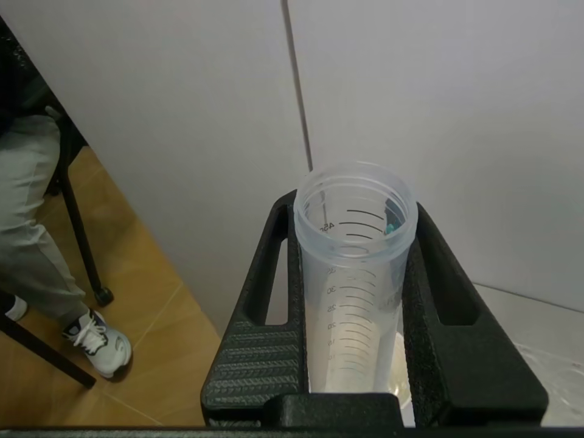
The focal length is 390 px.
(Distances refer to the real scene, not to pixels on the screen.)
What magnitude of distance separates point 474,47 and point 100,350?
1382 millimetres

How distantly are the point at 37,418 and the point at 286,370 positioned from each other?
5.165ft

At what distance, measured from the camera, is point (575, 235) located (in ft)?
1.11

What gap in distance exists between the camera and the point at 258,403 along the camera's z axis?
65 millimetres

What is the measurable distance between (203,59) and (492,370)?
1.277 ft

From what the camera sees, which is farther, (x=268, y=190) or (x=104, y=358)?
(x=104, y=358)

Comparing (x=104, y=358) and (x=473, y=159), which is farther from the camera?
(x=104, y=358)

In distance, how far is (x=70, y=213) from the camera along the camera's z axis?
1415 millimetres

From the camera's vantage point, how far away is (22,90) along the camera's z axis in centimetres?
108.5

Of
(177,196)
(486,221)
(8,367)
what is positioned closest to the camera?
(486,221)

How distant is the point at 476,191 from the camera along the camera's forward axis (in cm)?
35.2

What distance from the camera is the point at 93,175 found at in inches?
81.85

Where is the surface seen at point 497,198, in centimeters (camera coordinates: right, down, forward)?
(18.8, -1.9, 34.7)

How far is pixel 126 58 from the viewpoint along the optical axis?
443 mm

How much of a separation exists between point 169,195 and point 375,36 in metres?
0.48

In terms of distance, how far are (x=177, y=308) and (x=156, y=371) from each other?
0.753 feet

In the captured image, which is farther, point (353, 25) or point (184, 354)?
point (184, 354)

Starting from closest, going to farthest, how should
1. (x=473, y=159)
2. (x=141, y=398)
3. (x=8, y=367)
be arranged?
(x=473, y=159), (x=141, y=398), (x=8, y=367)

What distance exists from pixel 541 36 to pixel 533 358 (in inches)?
12.03

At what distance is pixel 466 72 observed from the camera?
278 mm

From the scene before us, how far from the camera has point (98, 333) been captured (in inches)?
51.74

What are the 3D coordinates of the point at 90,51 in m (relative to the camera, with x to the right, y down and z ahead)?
(-0.231, -0.194, 0.462)

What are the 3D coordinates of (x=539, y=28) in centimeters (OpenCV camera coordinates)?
(15.7, -12.0, 23.7)
